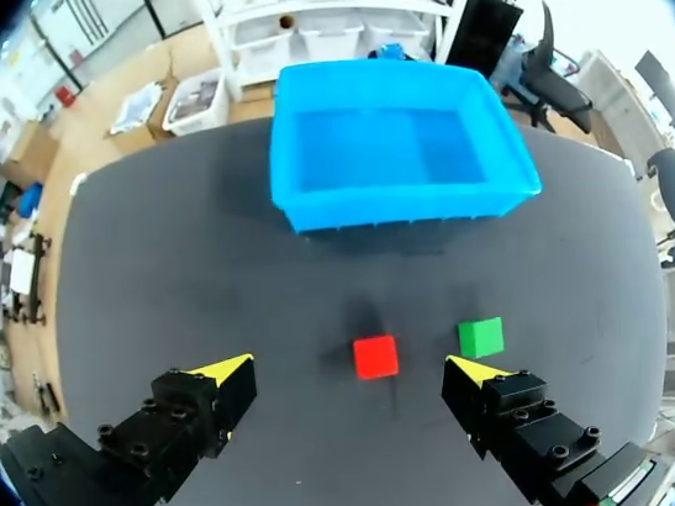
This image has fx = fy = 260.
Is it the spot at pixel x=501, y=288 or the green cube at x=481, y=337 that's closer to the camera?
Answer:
The green cube at x=481, y=337
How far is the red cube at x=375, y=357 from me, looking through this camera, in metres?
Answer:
0.182 m
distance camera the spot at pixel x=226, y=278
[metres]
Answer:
0.228 m
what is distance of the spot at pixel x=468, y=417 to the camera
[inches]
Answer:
2.4 in
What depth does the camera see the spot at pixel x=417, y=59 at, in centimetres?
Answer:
110.9 cm
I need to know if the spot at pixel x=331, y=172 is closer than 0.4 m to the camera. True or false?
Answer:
True
